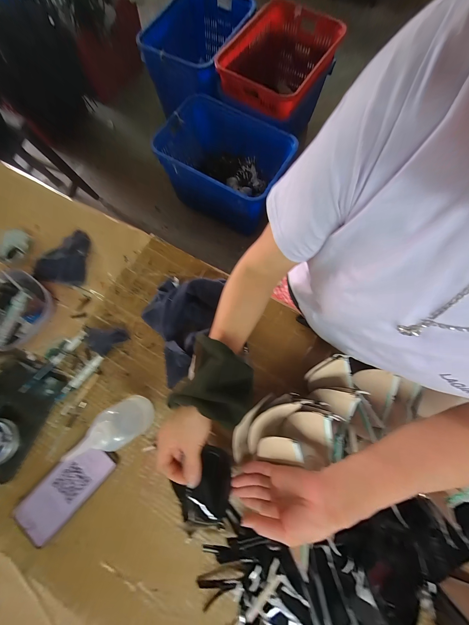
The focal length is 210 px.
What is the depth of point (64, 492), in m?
0.351
